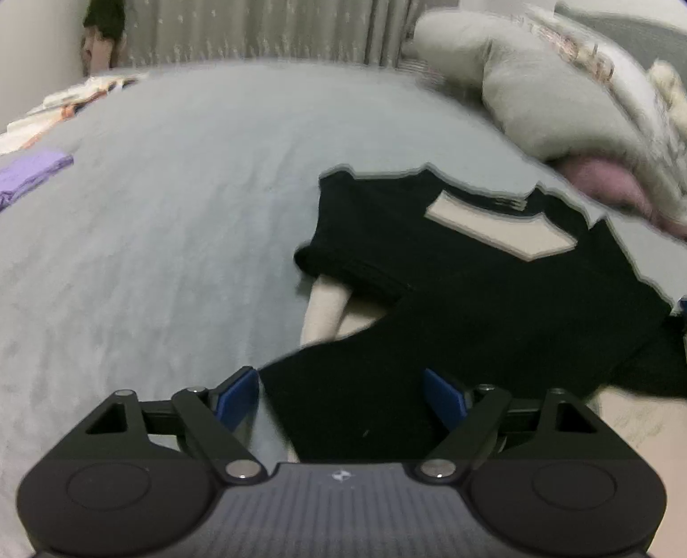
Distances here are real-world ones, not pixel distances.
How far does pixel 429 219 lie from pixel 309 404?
19.0 centimetres

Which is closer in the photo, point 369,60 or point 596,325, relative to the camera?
point 596,325

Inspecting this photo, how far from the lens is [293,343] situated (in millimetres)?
177

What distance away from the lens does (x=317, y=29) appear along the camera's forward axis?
1.684 m

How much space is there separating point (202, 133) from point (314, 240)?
1.030ft

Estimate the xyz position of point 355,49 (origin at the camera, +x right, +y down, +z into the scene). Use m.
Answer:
(0.081, -1.519, 1.811)

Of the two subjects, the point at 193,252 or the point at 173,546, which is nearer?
the point at 173,546

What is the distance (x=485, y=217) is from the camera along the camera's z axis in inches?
11.46

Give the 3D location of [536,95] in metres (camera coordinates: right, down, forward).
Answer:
(0.363, -0.350, 0.476)

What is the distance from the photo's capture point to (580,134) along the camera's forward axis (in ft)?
1.384

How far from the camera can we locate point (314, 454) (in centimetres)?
12.4

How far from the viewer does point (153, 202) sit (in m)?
0.262

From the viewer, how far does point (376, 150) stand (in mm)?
399

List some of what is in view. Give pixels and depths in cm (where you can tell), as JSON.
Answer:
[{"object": "cream sleeve", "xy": [324, 315], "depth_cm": 17.6}, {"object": "purple garment", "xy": [23, 176]}, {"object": "sweater", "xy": [483, 306], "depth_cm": 19.0}]

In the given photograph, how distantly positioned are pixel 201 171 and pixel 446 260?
0.839ft

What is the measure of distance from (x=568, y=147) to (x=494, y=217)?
1.141 feet

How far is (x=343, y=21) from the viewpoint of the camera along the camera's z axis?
166.9 cm

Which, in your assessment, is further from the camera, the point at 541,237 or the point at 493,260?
the point at 541,237
